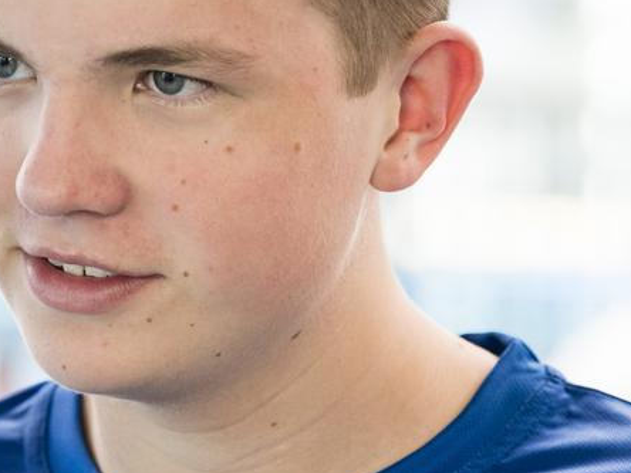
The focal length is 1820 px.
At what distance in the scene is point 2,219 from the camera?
0.96m

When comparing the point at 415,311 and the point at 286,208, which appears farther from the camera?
the point at 415,311

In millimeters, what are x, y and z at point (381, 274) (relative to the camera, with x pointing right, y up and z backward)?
(39, -23, -1084)

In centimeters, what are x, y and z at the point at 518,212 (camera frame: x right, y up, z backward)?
(54, 7, -495)

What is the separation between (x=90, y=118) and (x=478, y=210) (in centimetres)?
403

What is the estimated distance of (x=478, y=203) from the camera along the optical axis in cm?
492

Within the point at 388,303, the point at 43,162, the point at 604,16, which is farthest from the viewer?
the point at 604,16

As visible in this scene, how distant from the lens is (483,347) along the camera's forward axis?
44.7 inches

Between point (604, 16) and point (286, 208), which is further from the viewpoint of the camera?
point (604, 16)

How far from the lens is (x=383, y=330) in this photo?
1.07 metres

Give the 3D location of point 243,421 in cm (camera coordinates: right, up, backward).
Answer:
(-4, -10, -103)

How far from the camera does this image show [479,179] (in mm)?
5027

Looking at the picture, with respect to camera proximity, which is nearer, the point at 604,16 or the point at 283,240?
the point at 283,240

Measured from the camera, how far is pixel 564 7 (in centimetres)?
739

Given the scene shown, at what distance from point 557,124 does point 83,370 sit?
13.4ft

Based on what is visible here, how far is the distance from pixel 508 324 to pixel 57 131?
3947 millimetres

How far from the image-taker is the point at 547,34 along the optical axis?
7347 mm

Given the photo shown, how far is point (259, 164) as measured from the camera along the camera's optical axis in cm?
92

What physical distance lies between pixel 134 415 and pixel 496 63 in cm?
526

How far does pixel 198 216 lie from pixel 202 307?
0.18 feet

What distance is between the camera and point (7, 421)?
1.16 metres

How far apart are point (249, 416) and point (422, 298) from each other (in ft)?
11.8

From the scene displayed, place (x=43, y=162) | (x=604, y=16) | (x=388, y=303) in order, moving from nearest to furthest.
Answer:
(x=43, y=162) → (x=388, y=303) → (x=604, y=16)
